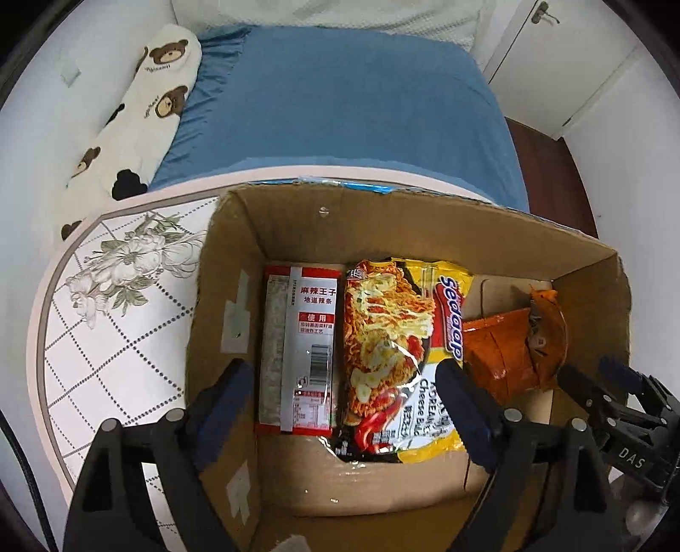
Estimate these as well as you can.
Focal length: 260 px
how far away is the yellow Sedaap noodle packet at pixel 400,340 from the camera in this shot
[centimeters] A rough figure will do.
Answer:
18 cm.
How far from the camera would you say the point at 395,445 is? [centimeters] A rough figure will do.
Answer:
17 cm.
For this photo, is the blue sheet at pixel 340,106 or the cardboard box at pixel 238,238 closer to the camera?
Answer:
The cardboard box.
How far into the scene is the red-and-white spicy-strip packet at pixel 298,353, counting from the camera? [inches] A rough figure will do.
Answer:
8 in.
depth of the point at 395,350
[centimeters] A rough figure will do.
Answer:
18 cm.
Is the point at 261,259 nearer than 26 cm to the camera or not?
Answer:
Yep.
